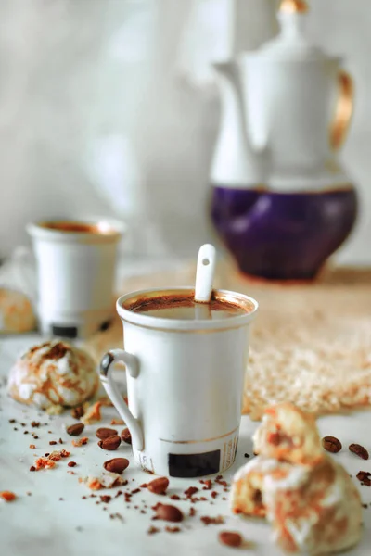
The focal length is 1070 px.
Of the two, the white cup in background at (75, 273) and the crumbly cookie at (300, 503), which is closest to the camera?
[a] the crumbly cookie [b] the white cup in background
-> [a]
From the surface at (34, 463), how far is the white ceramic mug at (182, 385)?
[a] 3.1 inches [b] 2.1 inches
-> [a]
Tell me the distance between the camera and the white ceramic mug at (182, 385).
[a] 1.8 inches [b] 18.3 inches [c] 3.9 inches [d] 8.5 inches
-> [b]
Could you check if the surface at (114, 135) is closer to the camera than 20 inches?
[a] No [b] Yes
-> [a]
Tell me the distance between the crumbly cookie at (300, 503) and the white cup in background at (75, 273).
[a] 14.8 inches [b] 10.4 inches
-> [b]
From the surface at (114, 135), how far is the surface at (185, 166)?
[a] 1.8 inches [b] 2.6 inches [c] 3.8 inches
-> [b]
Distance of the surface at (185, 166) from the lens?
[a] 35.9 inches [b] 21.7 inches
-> [a]
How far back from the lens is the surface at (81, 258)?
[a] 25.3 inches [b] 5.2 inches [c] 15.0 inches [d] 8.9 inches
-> [a]
